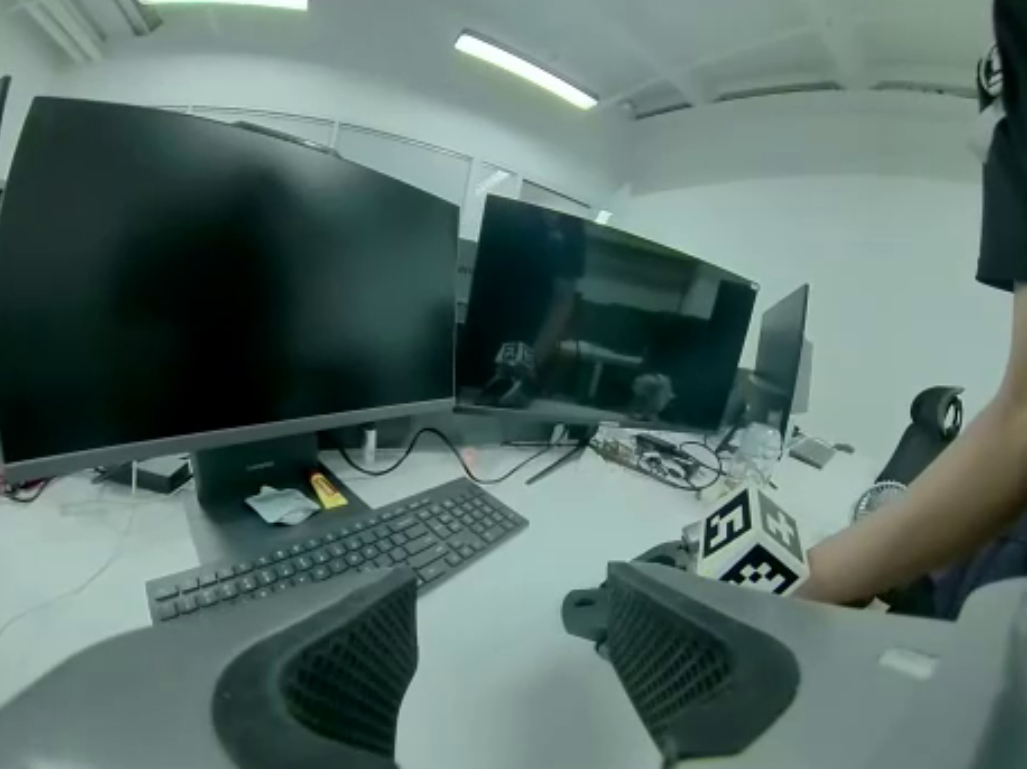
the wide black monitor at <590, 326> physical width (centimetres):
36.3
